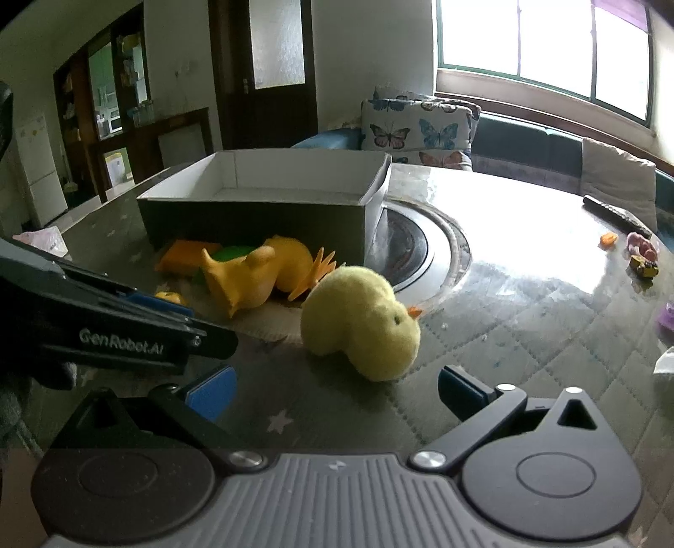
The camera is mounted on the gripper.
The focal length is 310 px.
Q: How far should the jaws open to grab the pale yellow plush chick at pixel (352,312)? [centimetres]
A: 7.8 centimetres
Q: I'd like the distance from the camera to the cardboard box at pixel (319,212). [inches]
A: 10.7 inches
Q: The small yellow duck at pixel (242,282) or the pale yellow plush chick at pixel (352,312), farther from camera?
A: The small yellow duck
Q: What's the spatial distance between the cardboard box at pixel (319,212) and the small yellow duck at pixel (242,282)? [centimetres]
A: 9.4 centimetres
